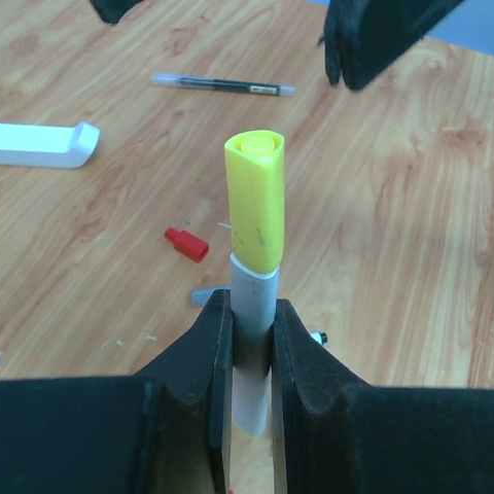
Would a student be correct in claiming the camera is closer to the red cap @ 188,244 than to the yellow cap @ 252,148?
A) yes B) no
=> B
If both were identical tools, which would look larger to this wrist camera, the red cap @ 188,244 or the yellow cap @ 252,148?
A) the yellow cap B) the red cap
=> A
